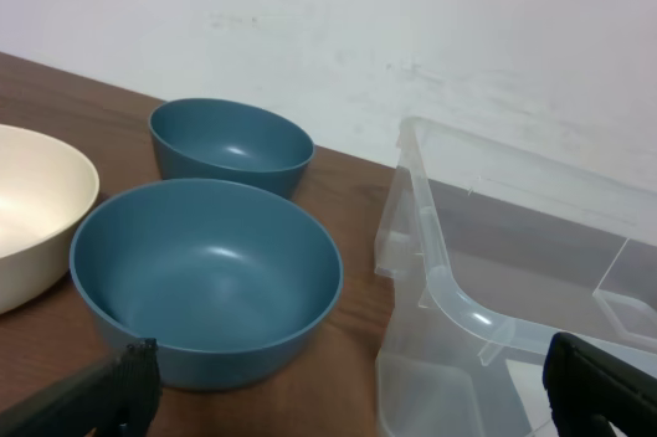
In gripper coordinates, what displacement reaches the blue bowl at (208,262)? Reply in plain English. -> You'd move 11cm left, 11cm down and 21cm forward.
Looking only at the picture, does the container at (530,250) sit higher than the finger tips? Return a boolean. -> True.
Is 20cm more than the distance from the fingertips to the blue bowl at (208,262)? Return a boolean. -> False
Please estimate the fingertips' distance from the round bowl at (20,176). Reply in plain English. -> 35cm in a straight line.
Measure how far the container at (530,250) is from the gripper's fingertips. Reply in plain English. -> Roughly 42cm.
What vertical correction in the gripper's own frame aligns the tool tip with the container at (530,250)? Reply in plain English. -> It's 17cm down in the gripper's frame.
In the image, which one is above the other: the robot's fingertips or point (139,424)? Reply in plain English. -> In the image, the robot's fingertips are above point (139,424).
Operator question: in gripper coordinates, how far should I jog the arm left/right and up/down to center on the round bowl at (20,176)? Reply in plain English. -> Move the gripper 26cm left and 4cm down.
